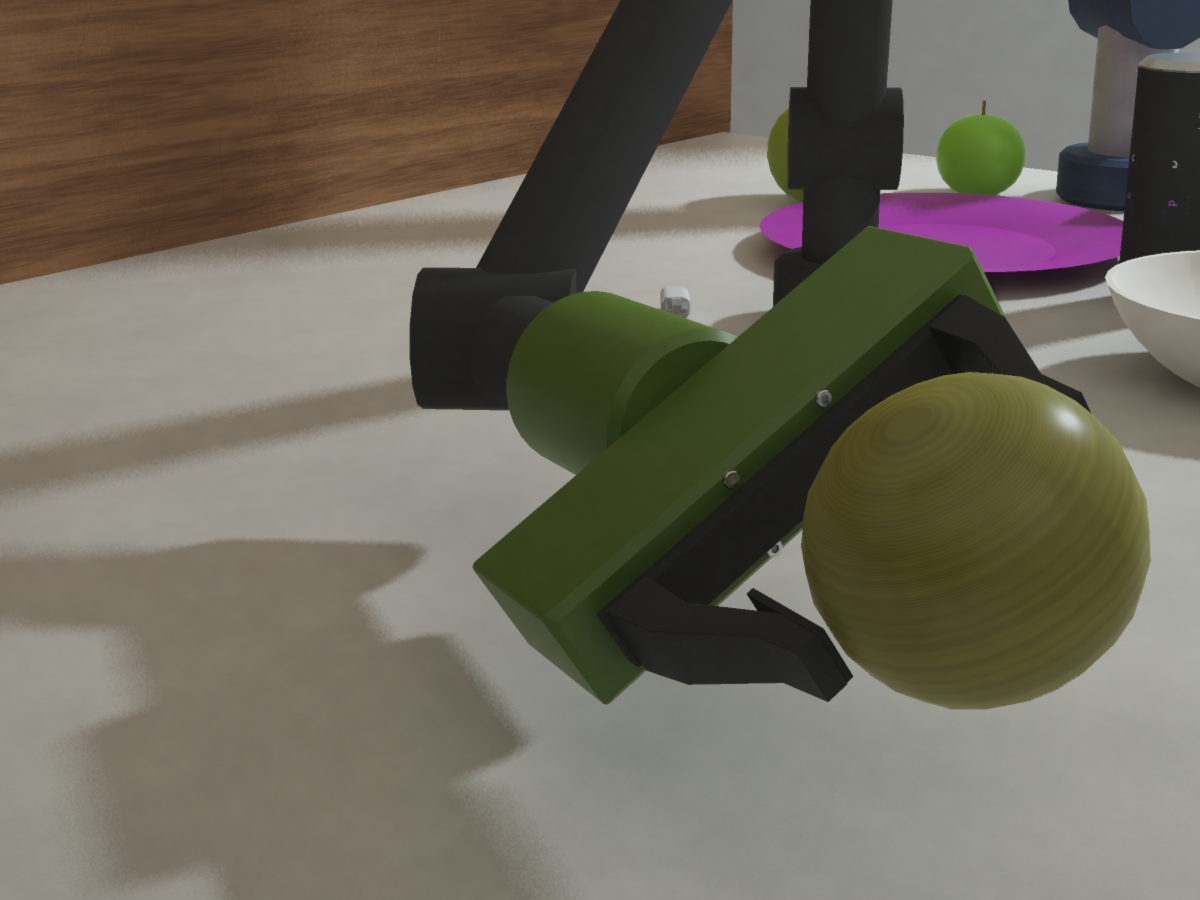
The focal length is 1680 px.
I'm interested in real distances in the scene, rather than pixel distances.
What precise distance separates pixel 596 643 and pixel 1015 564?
0.127m

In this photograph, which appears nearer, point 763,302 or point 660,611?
point 660,611

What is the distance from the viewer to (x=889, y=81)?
4210 millimetres

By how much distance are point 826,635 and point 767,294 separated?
0.594m

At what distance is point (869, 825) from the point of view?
1.433 feet

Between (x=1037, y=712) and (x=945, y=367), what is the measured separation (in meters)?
0.111

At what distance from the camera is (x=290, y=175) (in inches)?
45.13

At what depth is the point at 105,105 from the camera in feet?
3.363

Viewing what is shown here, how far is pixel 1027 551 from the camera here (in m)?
0.346

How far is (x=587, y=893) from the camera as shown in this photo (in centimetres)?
40.9

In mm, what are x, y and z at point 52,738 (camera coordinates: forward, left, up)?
(483, 158, -83)

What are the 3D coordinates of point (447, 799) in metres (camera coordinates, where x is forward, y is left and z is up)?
(0.450, 0.041, -0.094)

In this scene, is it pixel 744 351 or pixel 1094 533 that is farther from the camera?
pixel 744 351

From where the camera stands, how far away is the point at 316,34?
1.138 meters

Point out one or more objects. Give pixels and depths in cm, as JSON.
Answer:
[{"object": "plug", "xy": [675, 301], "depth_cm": 90.1}]

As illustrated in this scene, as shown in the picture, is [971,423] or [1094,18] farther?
[1094,18]

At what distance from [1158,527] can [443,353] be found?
27.3 cm

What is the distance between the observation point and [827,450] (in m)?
0.447
